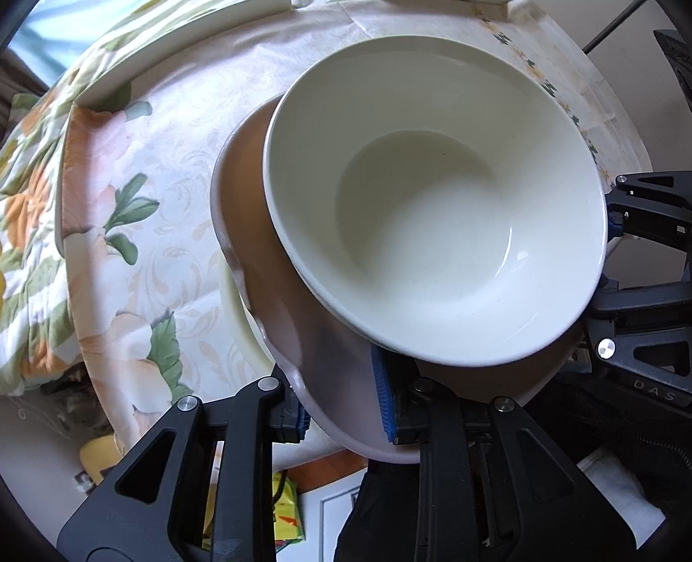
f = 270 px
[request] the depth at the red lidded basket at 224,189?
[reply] not visible
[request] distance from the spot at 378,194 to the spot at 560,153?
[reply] 8.0 centimeters
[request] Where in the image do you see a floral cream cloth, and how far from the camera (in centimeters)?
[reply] 162,181, 15.4 centimeters
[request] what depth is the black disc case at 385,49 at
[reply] not found
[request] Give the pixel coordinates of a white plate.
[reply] 241,322
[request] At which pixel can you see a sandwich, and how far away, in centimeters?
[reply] sandwich not visible
